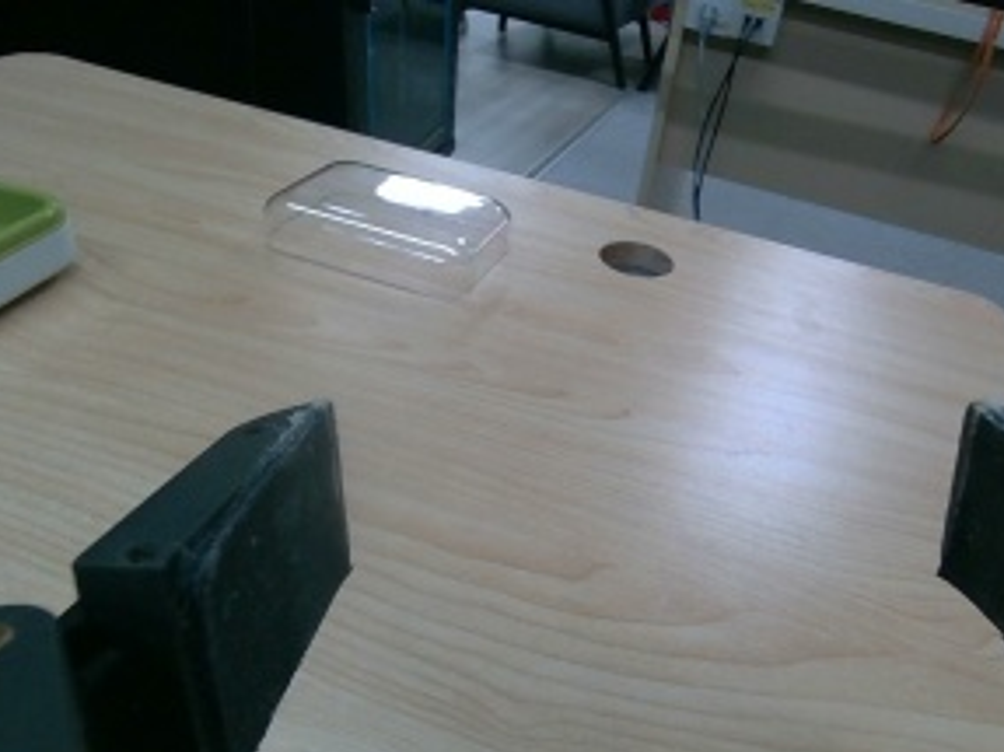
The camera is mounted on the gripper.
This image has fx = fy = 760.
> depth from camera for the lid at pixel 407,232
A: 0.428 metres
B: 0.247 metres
A: 0.428 metres
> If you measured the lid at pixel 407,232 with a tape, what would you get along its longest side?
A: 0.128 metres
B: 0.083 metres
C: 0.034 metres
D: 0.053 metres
A: 0.128 metres
